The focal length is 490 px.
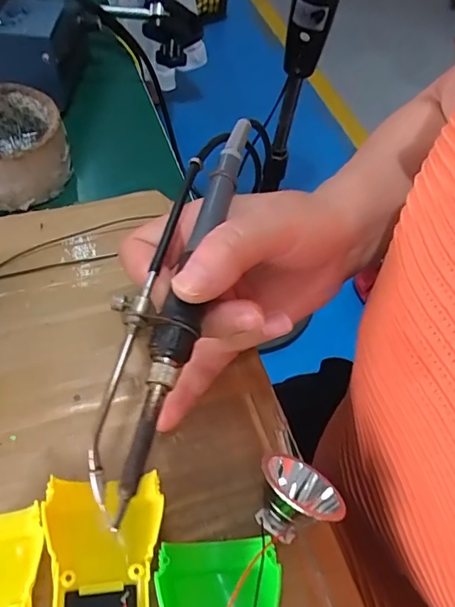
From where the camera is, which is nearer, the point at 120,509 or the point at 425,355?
the point at 120,509

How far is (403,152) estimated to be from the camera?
0.342 meters

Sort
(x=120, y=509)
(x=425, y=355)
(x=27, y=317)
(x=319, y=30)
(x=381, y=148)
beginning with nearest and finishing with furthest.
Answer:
(x=120, y=509), (x=425, y=355), (x=27, y=317), (x=381, y=148), (x=319, y=30)

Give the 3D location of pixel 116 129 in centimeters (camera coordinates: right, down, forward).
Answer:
(-10.5, -16.5, 45.9)

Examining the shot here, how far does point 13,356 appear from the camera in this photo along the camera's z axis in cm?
28.1

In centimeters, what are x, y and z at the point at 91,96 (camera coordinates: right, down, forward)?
(-11.9, -18.1, 42.3)

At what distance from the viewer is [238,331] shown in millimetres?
228

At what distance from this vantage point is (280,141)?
2.747ft

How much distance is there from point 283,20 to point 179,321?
1.664 metres

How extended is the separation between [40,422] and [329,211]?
0.638 ft

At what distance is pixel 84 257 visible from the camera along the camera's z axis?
32.5 cm

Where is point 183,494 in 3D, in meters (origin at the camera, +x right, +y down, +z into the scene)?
(-0.023, 0.097, 0.249)

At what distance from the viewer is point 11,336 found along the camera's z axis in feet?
0.948

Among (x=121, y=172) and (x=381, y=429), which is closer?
(x=381, y=429)

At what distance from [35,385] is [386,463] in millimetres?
193

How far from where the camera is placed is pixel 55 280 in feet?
1.028

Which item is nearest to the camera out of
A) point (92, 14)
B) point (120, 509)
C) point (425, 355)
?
point (120, 509)

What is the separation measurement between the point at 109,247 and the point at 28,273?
5.5 cm

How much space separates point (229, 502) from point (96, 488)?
0.088m

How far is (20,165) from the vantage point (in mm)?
325

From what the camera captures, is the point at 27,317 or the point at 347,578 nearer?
the point at 347,578

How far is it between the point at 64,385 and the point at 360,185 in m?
0.213

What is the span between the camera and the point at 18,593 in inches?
8.18
